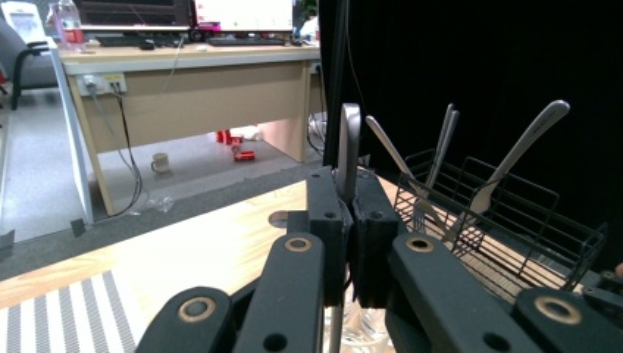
I'd like the distance from the camera to pixel (443,275). Report lengths in centimeters.
6 centimeters
Which of pixel (315,149) and pixel (144,202) is the camera farther from?
Pixel (315,149)
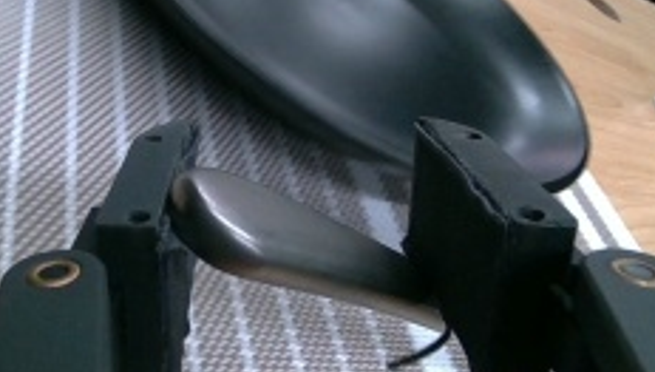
I'd like the distance from the camera to pixel (375,293). Report lengths in centimeters.
10 centimeters
Which of pixel (619,151) and pixel (310,203) is the camera farther from?
Pixel (619,151)
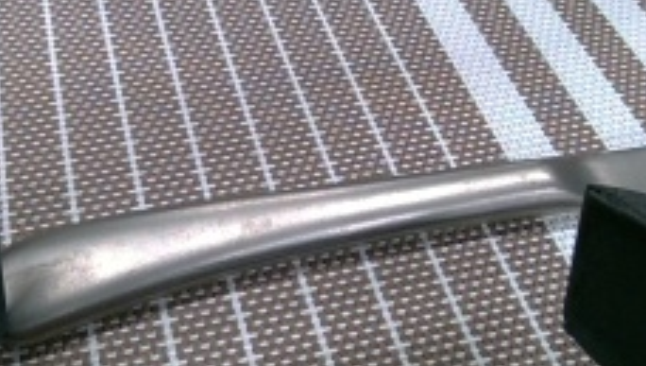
I'd like the distance from the camera to pixel (188,299). Report lengths in centimeters.
11 centimeters
Which of pixel (168,256) and pixel (372,63) is the camera farther from?
Pixel (372,63)
